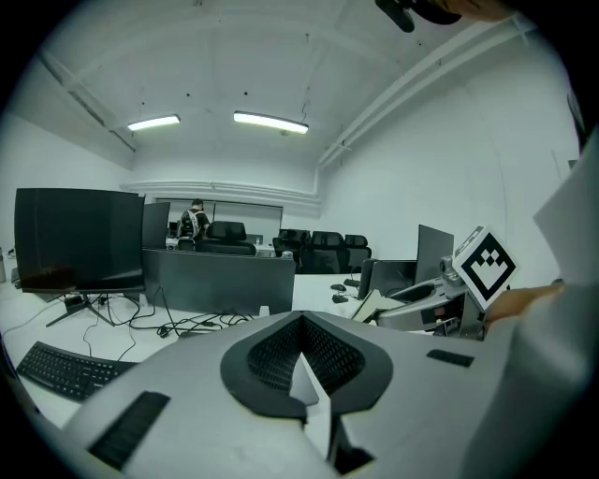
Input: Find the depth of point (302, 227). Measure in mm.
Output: The depth is 3779 mm.
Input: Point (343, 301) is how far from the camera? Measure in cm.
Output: Roughly 68.3 cm.
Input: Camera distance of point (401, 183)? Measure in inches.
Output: Roughly 59.5 in from the viewpoint.
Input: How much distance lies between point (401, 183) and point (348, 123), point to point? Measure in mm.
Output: Just about 1753 mm.
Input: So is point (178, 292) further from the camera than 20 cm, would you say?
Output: Yes.
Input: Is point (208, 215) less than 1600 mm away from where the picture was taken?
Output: No.
